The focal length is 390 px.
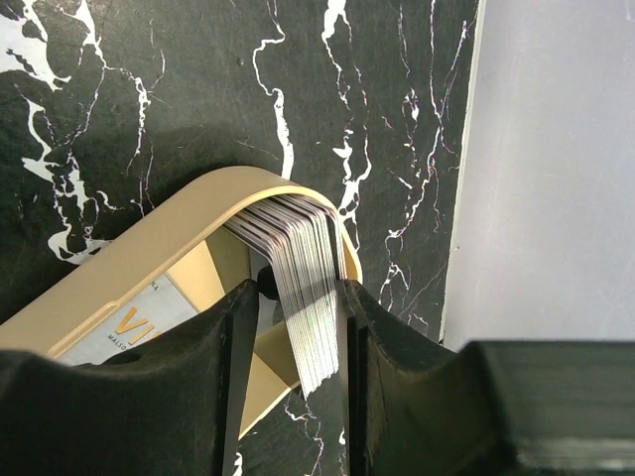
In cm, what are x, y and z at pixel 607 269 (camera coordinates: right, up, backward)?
(20.8, -2.0, -27.7)

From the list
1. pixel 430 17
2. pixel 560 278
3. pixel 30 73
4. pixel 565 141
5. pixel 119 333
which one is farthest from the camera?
pixel 560 278

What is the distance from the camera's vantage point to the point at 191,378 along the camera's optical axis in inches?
2.92

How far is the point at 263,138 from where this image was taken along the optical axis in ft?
0.577

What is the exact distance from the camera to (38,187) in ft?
0.427

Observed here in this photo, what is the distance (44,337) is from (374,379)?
10.4 cm

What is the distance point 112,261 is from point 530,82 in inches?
11.05

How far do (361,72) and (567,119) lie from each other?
0.158 m

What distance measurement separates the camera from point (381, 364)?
7.2 centimetres

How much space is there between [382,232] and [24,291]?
0.630ft

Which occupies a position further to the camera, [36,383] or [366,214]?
[366,214]

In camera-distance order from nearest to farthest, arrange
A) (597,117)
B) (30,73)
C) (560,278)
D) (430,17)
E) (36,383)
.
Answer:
(36,383) < (30,73) < (430,17) < (597,117) < (560,278)

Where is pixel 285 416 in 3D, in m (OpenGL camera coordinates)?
(-0.023, -0.124, -0.275)

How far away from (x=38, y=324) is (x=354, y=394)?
10.3 cm

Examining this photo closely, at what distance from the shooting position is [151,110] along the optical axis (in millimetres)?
142

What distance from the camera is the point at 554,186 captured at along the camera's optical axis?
0.283 m

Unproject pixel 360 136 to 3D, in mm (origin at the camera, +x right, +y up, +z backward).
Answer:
(23, 57, -212)

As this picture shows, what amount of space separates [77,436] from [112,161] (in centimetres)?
12.2

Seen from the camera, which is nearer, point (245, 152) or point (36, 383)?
point (36, 383)

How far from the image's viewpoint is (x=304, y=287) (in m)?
0.144

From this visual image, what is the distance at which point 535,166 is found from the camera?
0.946ft

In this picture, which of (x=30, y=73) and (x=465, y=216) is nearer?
(x=30, y=73)

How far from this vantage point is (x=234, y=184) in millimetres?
143
